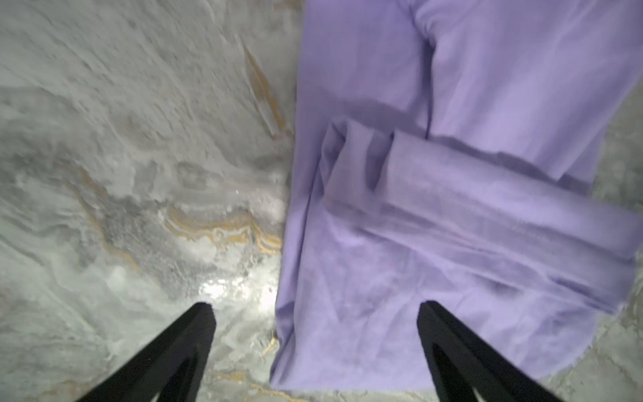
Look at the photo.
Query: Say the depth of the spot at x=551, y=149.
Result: 141 millimetres
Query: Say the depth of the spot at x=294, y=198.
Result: 143 millimetres
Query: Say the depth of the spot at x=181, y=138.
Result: 133 millimetres
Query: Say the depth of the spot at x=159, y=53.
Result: 126 millimetres
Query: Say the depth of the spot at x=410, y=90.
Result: 140 millimetres
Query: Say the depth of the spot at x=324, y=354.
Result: 151 millimetres
